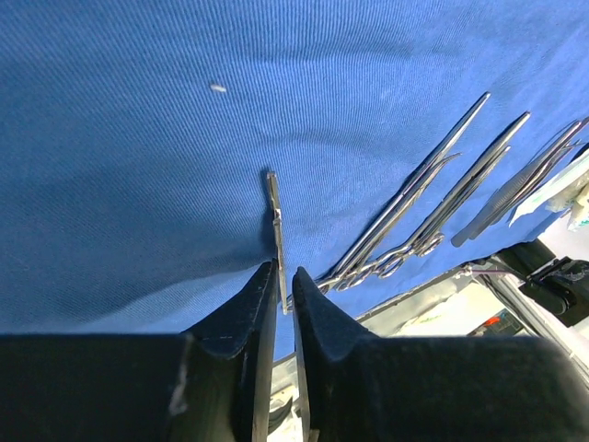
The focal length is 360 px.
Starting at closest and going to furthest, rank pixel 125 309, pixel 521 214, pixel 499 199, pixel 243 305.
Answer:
pixel 243 305
pixel 125 309
pixel 499 199
pixel 521 214

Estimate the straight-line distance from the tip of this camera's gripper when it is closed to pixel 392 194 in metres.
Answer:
0.066

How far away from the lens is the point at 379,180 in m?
0.151

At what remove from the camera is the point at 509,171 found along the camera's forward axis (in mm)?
246

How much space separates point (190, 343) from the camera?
3.6 cm

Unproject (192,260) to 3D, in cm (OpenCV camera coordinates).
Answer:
(-3.3, 1.3, 12.5)

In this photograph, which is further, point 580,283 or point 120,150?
point 580,283

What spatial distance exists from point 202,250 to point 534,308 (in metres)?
0.891

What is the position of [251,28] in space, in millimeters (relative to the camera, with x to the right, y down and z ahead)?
(-7, -37, 67)

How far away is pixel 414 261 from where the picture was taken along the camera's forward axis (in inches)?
12.13

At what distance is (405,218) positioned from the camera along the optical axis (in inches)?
8.31

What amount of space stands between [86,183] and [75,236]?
1.8 centimetres

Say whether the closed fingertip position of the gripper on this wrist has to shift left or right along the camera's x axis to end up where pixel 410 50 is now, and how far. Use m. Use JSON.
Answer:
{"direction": "right", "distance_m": 0.034}

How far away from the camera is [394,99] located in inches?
4.28

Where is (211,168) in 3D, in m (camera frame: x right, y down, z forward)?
(-0.020, -0.014, 0.094)

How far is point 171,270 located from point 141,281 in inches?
0.40

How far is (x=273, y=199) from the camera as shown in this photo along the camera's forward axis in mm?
118

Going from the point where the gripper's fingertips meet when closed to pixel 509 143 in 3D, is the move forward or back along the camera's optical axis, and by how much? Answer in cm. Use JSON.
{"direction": "forward", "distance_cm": 4.7}

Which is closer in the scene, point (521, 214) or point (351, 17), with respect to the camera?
point (351, 17)

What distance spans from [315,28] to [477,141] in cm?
13.4

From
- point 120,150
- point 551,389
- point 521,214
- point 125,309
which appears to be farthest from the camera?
point 521,214

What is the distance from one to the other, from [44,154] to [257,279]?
70mm

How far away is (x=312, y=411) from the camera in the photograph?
0.061 m

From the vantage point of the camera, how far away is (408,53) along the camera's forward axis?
95mm

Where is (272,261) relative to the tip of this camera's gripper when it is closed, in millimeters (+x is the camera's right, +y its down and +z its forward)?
(-5, -3, 6)

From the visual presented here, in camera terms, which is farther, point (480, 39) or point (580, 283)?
point (580, 283)
